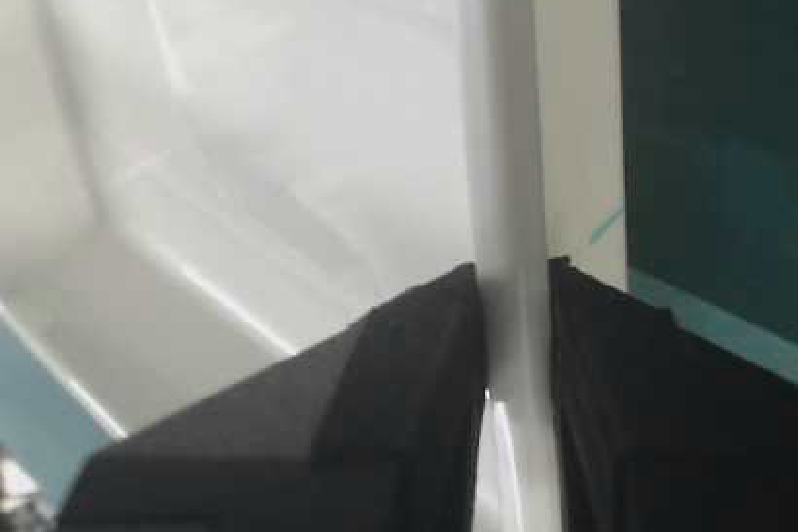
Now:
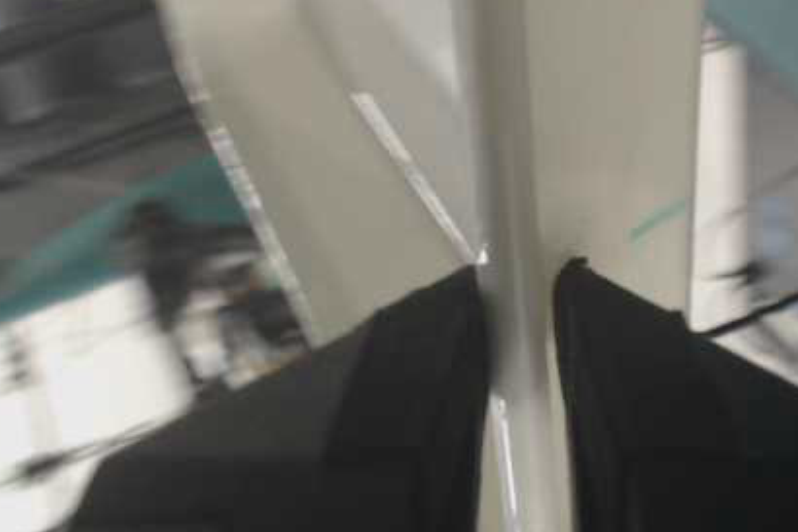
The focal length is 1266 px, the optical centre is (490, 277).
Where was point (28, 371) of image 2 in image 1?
out of view
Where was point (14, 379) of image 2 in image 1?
out of view
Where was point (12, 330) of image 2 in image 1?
out of view
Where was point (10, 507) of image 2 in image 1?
out of view
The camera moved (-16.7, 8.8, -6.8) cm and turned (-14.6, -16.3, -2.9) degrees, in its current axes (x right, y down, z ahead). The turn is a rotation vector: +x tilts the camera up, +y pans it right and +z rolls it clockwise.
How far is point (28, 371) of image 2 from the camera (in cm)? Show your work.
Match in image 1: out of view, so can't triangulate
Estimated depth ≈ 335.5 cm
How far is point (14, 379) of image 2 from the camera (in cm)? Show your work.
Match in image 1: out of view, so can't triangulate
Estimated depth ≈ 334.8 cm
